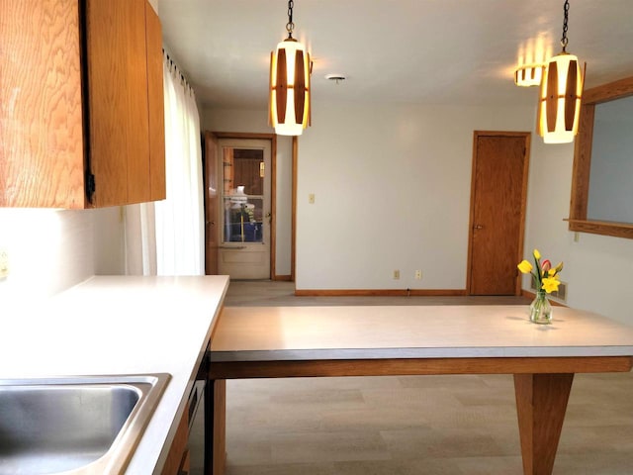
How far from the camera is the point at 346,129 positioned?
5832mm

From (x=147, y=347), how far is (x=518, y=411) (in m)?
1.73

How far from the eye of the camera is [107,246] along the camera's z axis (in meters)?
2.54

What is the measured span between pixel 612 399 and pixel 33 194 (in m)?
3.53

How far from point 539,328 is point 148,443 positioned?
1672 millimetres

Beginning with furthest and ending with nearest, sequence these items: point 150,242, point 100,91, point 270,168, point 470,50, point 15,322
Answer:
point 270,168 → point 470,50 → point 150,242 → point 15,322 → point 100,91

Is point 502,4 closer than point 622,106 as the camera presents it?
Yes

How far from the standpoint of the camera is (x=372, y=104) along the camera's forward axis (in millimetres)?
5812

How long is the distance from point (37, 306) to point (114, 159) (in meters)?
0.74

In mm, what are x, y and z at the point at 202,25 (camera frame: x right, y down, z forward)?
(-737, -1369, 3137)

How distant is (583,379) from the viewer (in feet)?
11.7

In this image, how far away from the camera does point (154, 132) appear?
2.03 meters

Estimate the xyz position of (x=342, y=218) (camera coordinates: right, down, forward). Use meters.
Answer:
(0.32, -0.24, 5.96)

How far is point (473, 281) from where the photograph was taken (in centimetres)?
620

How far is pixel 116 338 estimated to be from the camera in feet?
4.51

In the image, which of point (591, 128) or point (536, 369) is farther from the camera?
point (591, 128)

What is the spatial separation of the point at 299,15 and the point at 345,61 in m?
1.09

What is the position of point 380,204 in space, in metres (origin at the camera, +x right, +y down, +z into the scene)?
(0.78, -0.41, 5.98)

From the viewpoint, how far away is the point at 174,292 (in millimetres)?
2057

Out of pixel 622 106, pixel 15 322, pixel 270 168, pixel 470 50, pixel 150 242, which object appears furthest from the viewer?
pixel 270 168

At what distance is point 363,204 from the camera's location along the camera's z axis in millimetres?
5965

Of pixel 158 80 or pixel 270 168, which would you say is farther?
pixel 270 168

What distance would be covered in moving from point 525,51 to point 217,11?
226 cm
